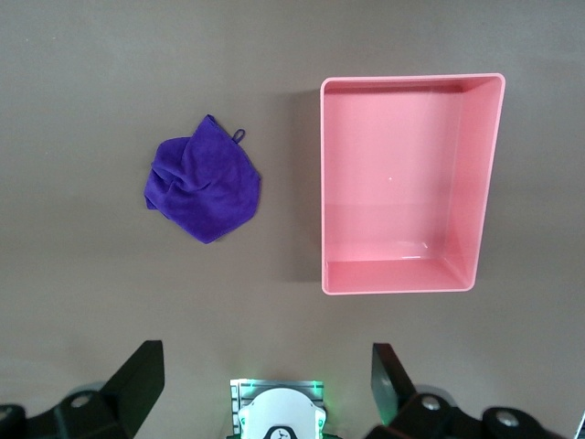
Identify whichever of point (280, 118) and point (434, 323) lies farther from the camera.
point (434, 323)
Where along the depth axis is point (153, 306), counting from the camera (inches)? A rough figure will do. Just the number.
27
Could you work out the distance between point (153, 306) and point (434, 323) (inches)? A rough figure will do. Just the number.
22
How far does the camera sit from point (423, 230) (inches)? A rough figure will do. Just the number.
25
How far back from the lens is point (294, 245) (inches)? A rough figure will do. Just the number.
25
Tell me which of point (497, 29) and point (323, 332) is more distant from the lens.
point (323, 332)
